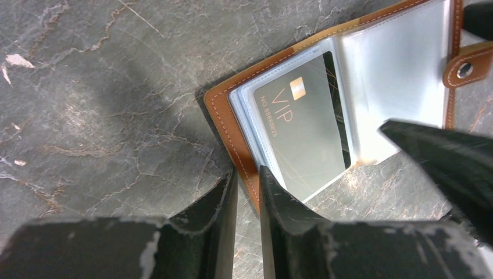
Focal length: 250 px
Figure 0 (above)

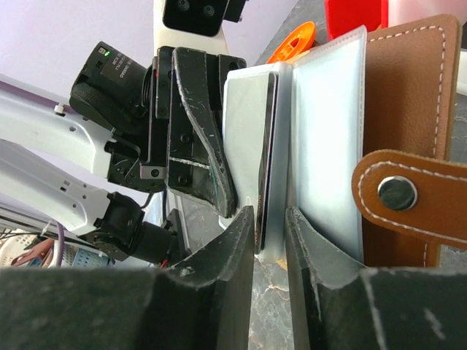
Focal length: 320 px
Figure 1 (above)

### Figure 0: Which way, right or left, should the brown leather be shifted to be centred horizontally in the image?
left

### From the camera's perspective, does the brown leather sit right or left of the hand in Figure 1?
right

